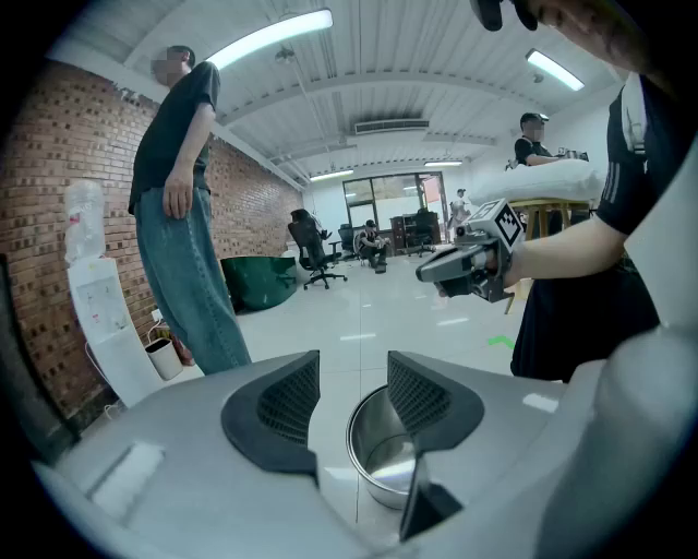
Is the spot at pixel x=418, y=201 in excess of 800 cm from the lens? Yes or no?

No.

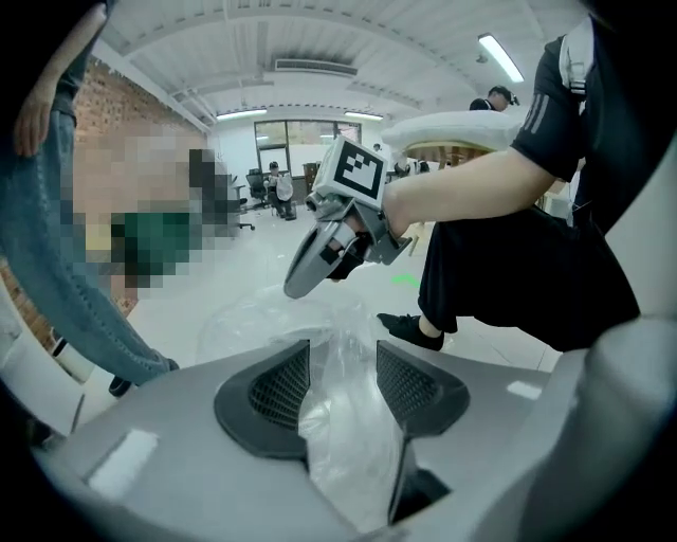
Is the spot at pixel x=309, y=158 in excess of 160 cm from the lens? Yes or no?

Yes.

